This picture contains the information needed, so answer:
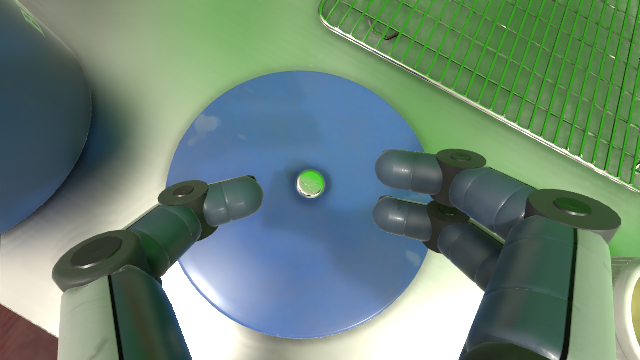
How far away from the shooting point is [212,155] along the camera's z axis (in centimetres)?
19.1

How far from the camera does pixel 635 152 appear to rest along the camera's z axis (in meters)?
0.237

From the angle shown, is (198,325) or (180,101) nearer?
(198,325)

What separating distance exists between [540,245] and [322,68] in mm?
220

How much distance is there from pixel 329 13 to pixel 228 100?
0.119m

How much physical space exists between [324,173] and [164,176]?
121 millimetres

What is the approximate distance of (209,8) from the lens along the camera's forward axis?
9.39 inches

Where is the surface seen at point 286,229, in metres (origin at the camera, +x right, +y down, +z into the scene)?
(-0.023, 0.034, 0.184)

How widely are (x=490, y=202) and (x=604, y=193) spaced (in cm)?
27.0

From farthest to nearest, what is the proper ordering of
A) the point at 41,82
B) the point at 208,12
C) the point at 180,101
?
the point at 208,12 > the point at 180,101 > the point at 41,82

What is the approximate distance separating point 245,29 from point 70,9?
14.3 centimetres

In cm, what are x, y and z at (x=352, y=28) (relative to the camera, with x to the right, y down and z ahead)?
(3.1, -14.4, 25.2)

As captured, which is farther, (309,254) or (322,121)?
(322,121)

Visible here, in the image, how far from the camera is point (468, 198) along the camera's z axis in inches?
3.26

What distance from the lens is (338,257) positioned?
18.4 centimetres

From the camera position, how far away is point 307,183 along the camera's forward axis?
177 millimetres

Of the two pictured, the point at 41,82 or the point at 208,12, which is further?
the point at 208,12

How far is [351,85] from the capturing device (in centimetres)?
21.9

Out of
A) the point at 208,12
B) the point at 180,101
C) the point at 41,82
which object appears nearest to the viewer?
the point at 41,82

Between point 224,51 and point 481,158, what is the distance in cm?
22.2

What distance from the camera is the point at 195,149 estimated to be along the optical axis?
0.625ft

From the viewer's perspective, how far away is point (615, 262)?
7.77 inches

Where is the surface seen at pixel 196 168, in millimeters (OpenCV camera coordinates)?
(-87, -8, 187)
